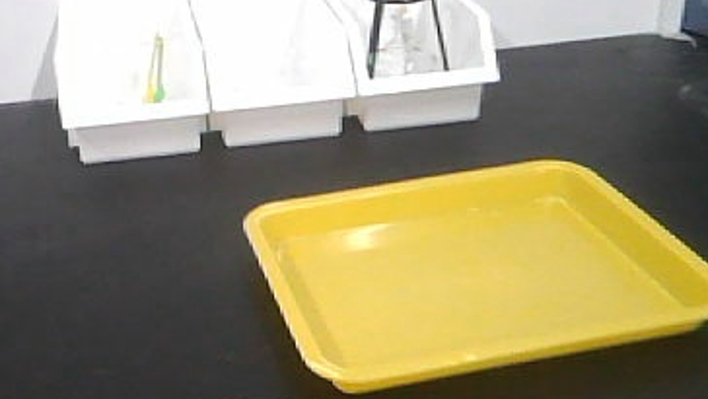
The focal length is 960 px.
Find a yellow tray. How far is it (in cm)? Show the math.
Position in the image: (430, 277)
Opposite edges: (279, 303), (676, 237)
Size in the image = sqrt((676 - 279)**2 + (303 - 237)**2) = 402 px
True size ~ 33.1 cm
Distance from the camera = focal length * true size / size in the image = 960 * 33.1 / 402 = 79.0 cm
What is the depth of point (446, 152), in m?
1.016
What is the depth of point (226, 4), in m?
1.181
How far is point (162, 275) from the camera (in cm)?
84.2
